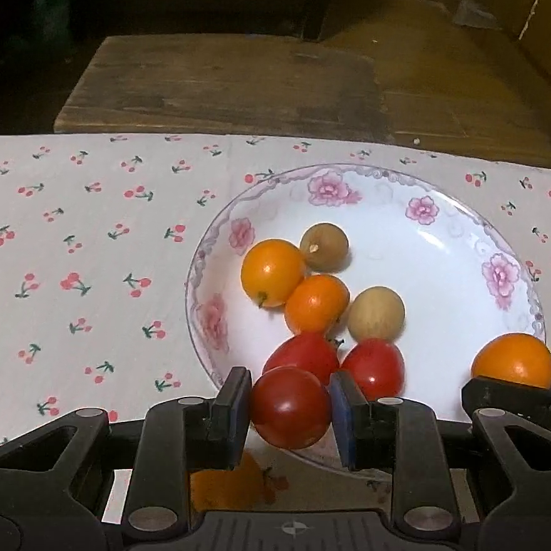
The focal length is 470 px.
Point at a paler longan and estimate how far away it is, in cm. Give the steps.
Pixel: (375, 313)
Endpoints: (346, 314), (405, 314)
Apparent span = 405 - 346 = 59 px
Physical span ≈ 3.0 cm
Depth = focal length × physical span / apparent span = 470 × 3.0 / 59 = 23.9 cm
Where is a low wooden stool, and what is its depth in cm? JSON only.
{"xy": [226, 81], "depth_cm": 38.0}
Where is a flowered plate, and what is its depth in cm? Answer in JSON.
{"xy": [494, 250], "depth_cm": 25.9}
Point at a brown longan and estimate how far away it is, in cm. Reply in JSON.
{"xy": [325, 247], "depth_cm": 24.9}
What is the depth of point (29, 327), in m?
0.222
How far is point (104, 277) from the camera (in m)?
0.251
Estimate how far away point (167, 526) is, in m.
0.058
